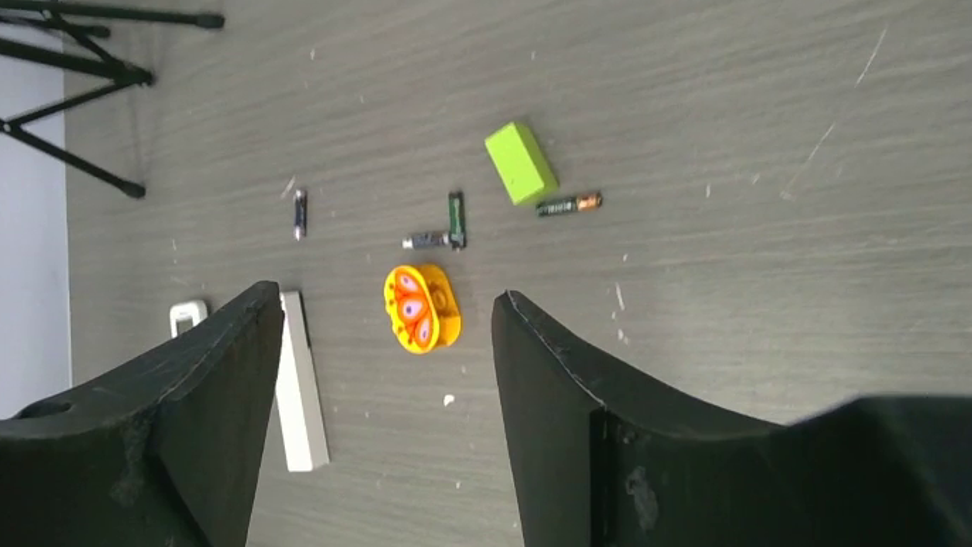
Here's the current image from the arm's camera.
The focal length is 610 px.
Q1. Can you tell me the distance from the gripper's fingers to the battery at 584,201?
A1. 28.4 cm.

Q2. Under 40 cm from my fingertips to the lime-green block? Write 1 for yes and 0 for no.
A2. 1

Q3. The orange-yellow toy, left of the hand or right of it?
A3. Right.

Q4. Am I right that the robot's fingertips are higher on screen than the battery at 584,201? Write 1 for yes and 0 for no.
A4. 0.

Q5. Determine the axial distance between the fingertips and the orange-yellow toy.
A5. 16.2 cm.

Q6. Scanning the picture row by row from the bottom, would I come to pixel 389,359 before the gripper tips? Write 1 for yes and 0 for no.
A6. 1.

